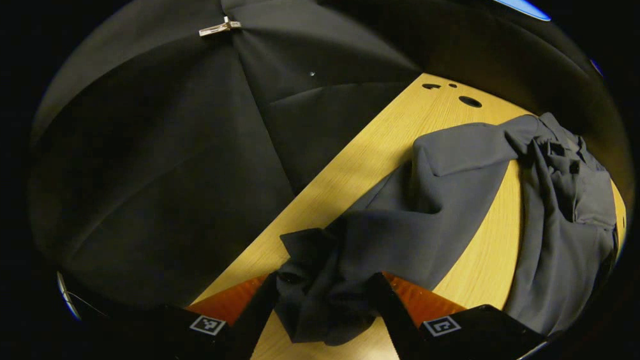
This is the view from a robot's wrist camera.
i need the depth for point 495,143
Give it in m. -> Point 495,143 sits about 0.196 m away.
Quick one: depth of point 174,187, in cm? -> 44.1 cm, roughly.
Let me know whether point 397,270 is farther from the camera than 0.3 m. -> nope
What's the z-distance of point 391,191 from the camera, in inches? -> Point 391,191 sits about 7.6 in away.
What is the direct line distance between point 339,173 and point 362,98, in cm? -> ~42.0 cm
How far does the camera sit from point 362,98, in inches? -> Close to 21.2 in.
